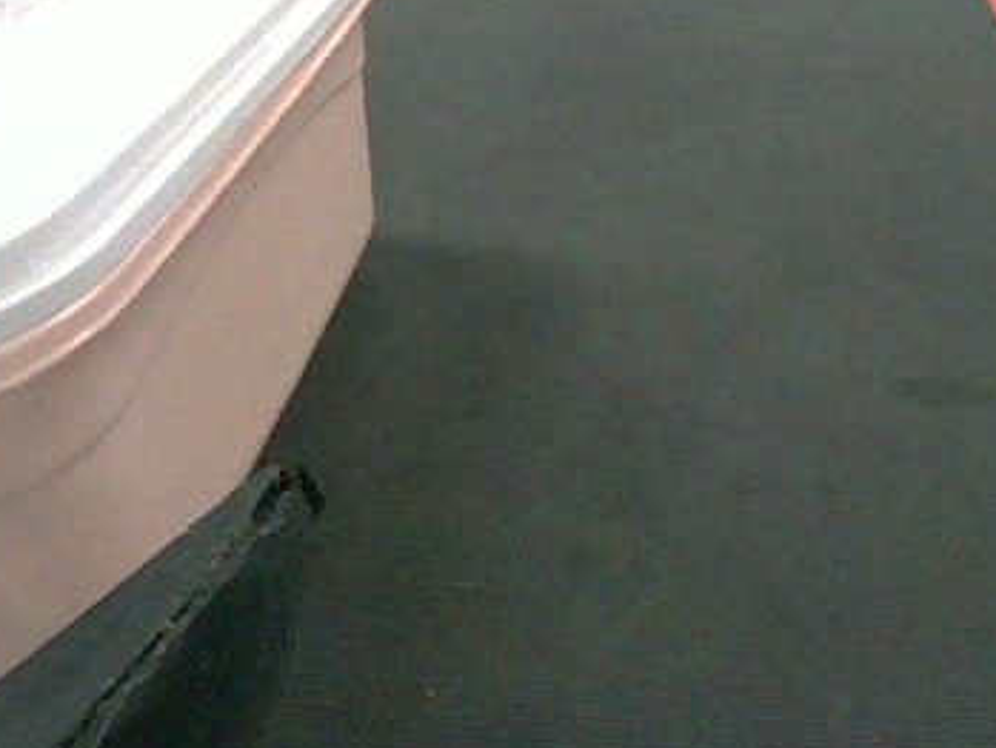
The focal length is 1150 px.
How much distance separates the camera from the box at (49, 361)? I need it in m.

0.240 meters

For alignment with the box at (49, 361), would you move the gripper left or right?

Left

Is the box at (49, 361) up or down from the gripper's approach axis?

Down

